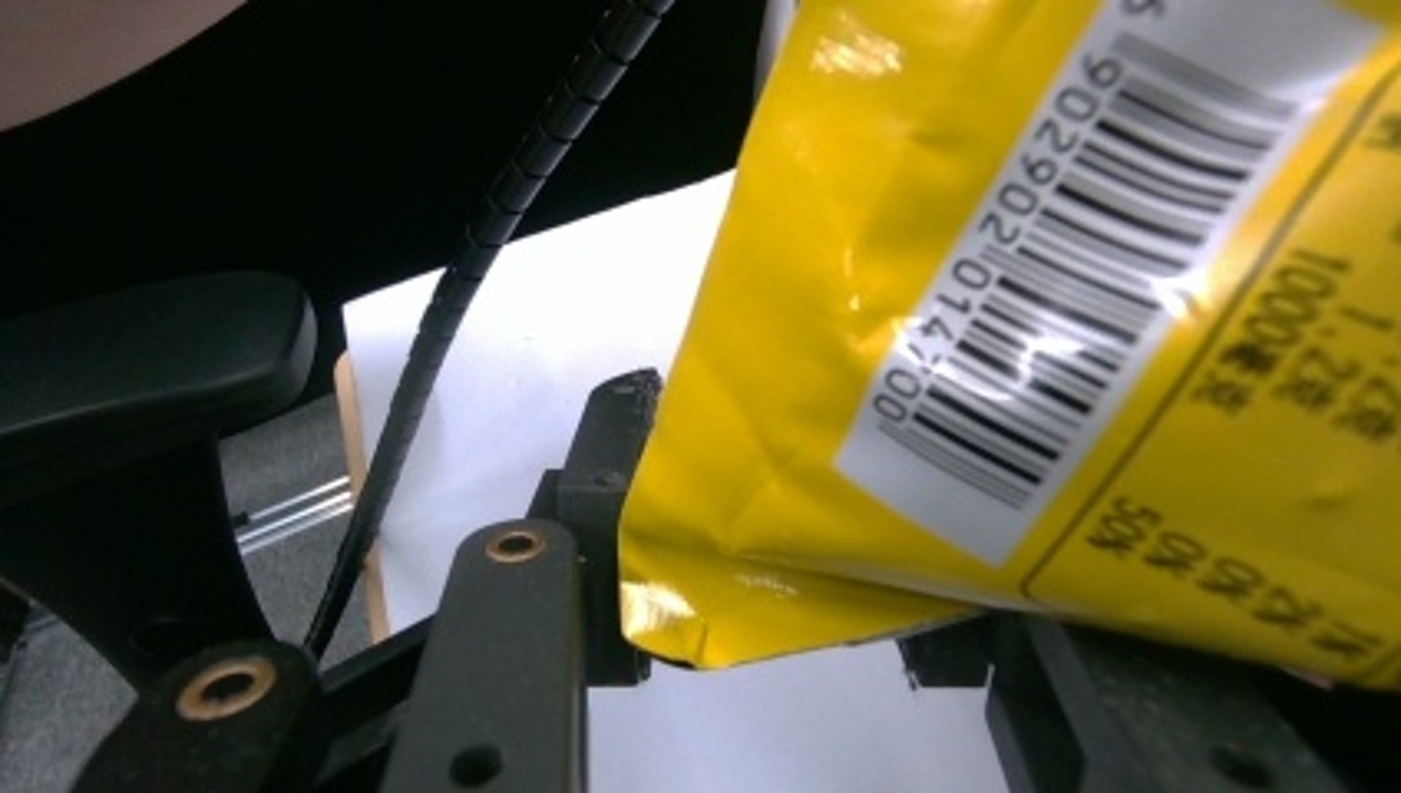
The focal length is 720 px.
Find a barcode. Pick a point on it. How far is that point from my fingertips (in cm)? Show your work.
Where the fingertips would meet: pixel (755, 437), depth ≈ 11.2 cm
Barcode: pixel (1082, 322), depth ≈ 5.0 cm
Forward = object depth - fingertip depth = 5.0 - 11.2 = -6.2 cm
Right of the fingertips ≈ 1.8 cm
Down from the fingertips ≈ -1.2 cm
Total distance = √(forward² + right² + down²) = √((-6.2)² + 1.8² + (-1.2)²) = 6.6 cm
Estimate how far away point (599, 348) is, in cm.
33.6
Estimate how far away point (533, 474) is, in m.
0.286
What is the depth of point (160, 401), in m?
0.248
